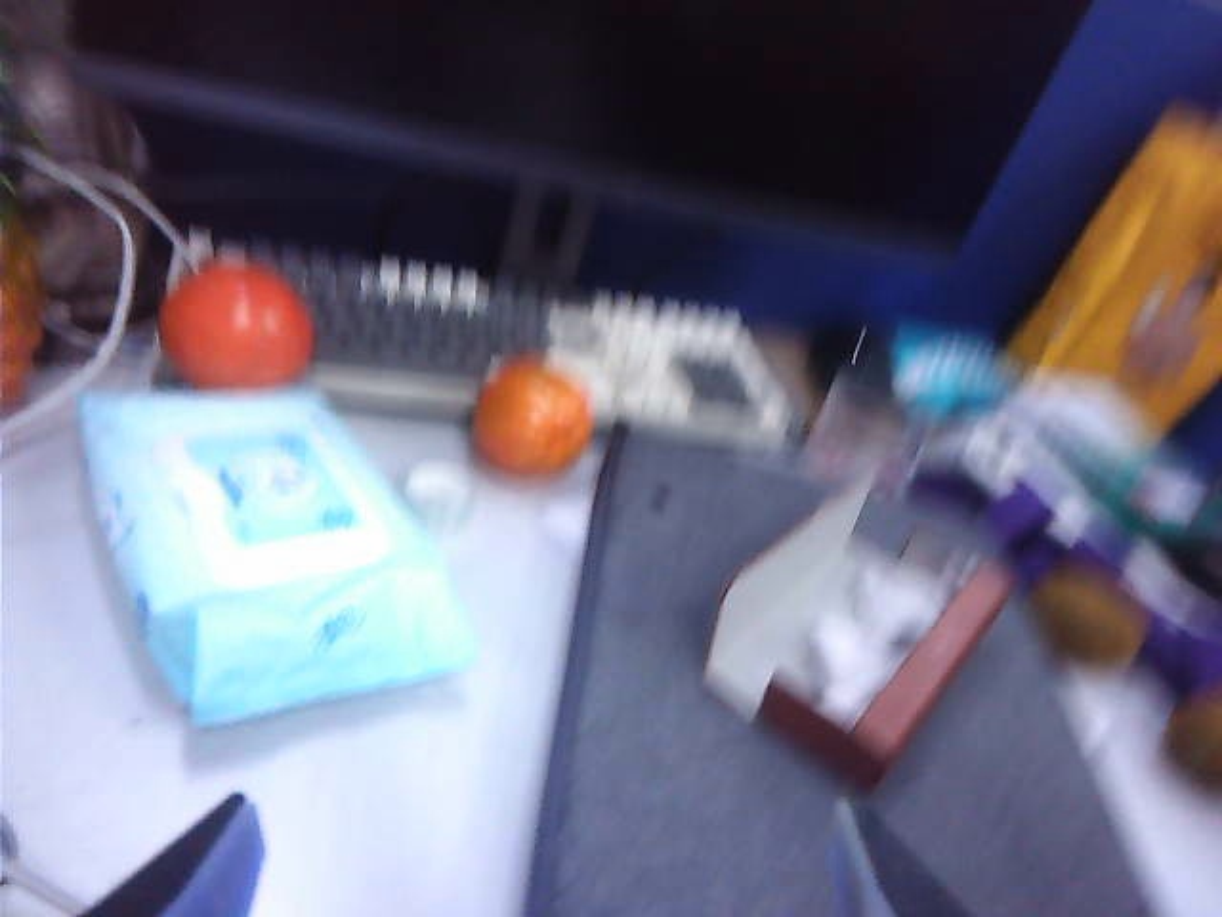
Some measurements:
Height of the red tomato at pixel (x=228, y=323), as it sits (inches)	3.7
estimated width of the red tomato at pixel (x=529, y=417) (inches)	2.8
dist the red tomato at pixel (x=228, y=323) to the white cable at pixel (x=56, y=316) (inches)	5.3
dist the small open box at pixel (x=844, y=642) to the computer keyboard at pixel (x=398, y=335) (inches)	13.8
